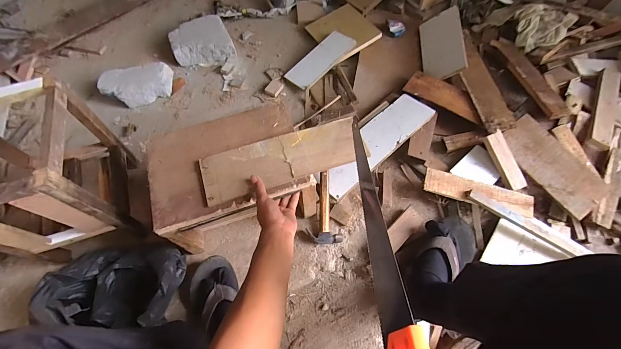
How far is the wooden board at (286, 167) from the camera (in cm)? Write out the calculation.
Edges: (202, 183), (353, 138)
Real span ≈ 32.9 cm
Span in the image = sqrt((353 - 202)^2 + (183 - 138)^2) = 158 px
Focal length ≈ 290 px
Distance = focal length * real span / span in the image = 290 * 32.9 / 158 = 60.4 cm
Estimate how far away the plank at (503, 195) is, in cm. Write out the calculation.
Edges: (425, 179), (533, 208)
Real span ≈ 29.6 cm
Span in the image = sqrt((533 - 425)^2 + (208 - 179)^2) = 112 px
Distance = focal length * real span / span in the image = 290 * 29.6 / 112 = 76.6 cm
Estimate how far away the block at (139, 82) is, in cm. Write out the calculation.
Edges: (97, 88), (173, 75)
Real span ≈ 25.7 cm
Span in the image = sqrt((173 - 97)^2 + (88 - 75)^2) = 77 px
Distance = focal length * real span / span in the image = 290 * 25.7 / 77 = 96.8 cm
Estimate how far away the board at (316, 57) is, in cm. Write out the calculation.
Edges: (293, 84), (347, 36)
Real span ≈ 25.1 cm
Span in the image = sqrt((347 - 293)^2 + (84 - 36)^2) = 72 px
Distance = focal length * real span / span in the image = 290 * 25.1 / 72 = 101.1 cm
